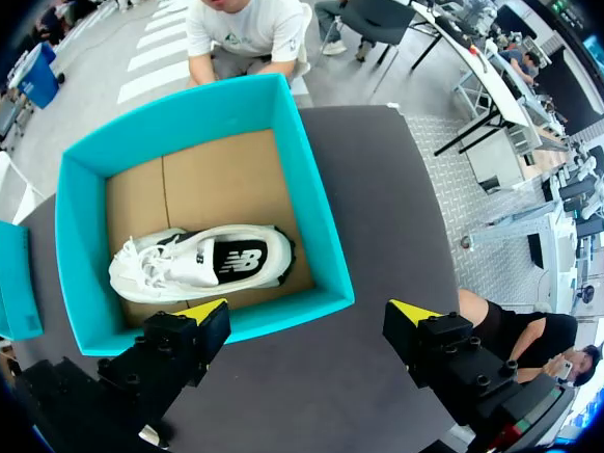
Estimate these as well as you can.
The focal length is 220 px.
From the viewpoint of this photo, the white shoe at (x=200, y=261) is 22.4 centimeters away.
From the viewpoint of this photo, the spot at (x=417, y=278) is 38.0 centimeters away.
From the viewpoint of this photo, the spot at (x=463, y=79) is 151.6 centimeters away.
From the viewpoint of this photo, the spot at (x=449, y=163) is 146.8 centimeters away.
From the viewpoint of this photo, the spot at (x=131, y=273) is 21.9 centimeters away.
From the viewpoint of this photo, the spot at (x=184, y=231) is 30.1 centimeters away.
